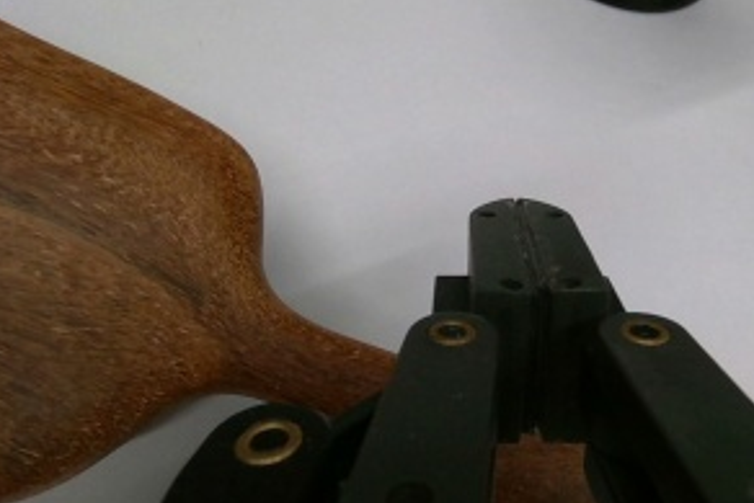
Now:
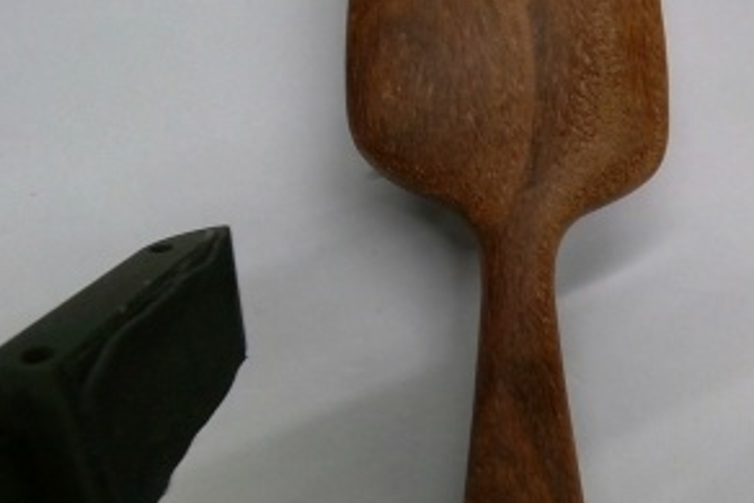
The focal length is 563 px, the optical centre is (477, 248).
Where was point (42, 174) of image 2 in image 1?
out of view
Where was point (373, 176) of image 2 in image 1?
out of view
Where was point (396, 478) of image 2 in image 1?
out of view
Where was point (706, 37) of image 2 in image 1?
[409, 166]
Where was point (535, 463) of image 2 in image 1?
moved
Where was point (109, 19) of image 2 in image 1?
out of view
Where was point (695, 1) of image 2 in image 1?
[403, 123]
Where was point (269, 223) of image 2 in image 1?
out of view
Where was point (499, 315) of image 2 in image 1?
moved
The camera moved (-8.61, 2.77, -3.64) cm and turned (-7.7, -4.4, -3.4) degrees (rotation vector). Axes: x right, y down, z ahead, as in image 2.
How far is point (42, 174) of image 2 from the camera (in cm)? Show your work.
Same point in image 1: out of view, so can't triangulate
Depth ≈ 14.9 cm
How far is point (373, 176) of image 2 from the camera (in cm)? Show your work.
Same point in image 1: out of view, so can't triangulate
Depth ≈ 16.2 cm
